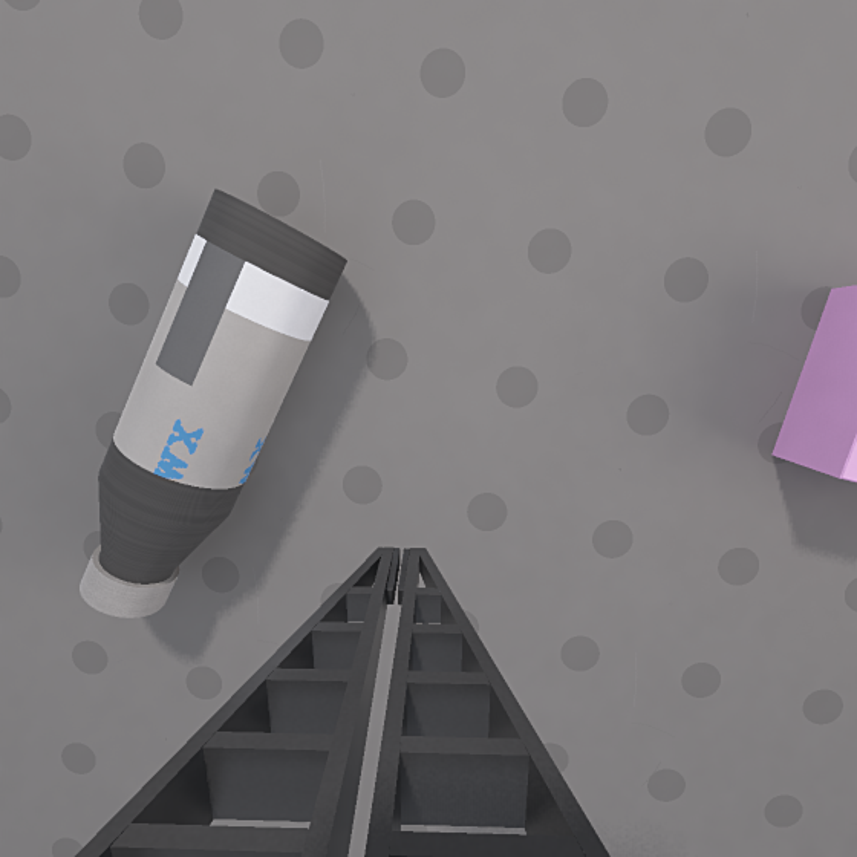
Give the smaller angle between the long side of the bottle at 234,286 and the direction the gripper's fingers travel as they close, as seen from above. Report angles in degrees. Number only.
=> 63
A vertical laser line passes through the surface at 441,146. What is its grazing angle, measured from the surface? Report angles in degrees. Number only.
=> 90
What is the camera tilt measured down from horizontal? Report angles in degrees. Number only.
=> 80
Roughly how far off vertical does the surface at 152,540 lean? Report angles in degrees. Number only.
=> 59
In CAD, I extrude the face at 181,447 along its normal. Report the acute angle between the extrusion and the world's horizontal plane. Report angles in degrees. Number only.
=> 74
